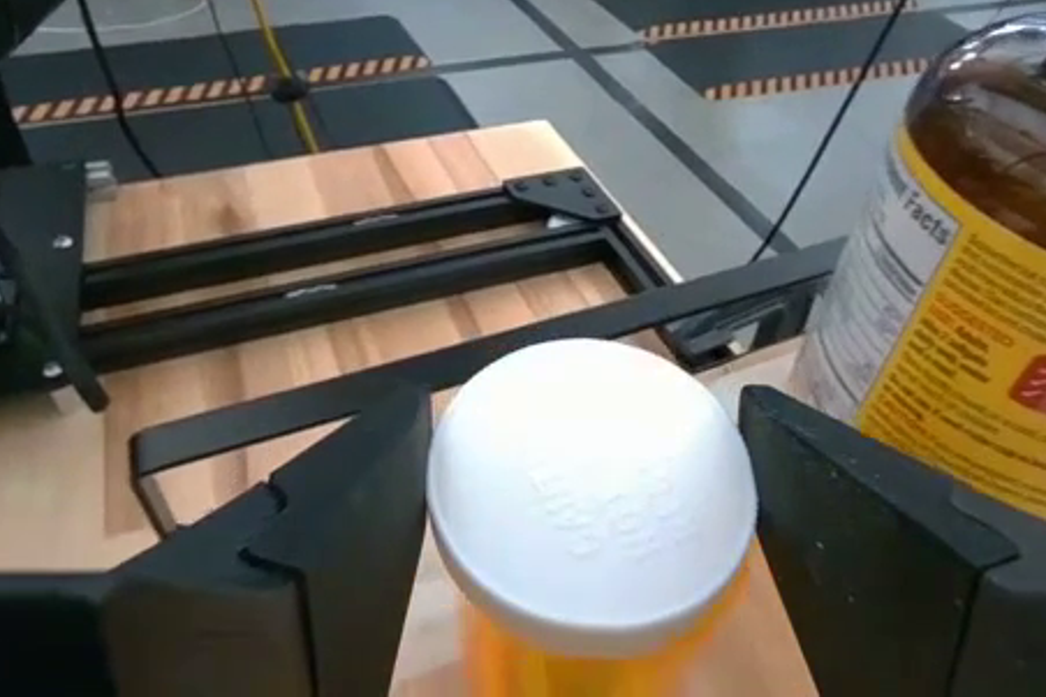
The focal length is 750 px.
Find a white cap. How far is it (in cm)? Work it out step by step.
Pixel: (591, 475)
Edge pixels: (429, 499), (755, 499)
Apparent size = 755 − 429 = 326 px
Real size ≈ 4.3 cm
Depth = focal length × real size ÷ apparent size = 750 × 4.3 ÷ 326 = 9.9 cm
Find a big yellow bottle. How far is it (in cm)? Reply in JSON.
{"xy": [1040, 336], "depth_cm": 11.0}
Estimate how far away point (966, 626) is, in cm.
6.0
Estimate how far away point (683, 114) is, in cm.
253.7
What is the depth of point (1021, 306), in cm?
11.0
